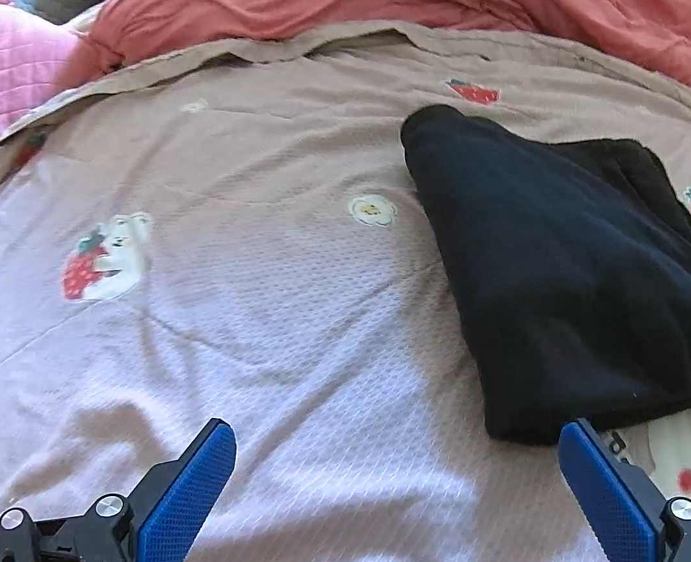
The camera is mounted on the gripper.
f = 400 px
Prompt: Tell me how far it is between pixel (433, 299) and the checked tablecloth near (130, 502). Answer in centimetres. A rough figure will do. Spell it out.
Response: not visible

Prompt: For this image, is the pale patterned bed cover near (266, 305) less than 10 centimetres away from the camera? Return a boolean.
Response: false

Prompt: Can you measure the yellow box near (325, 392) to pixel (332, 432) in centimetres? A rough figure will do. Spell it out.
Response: not visible

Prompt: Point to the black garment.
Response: (569, 279)

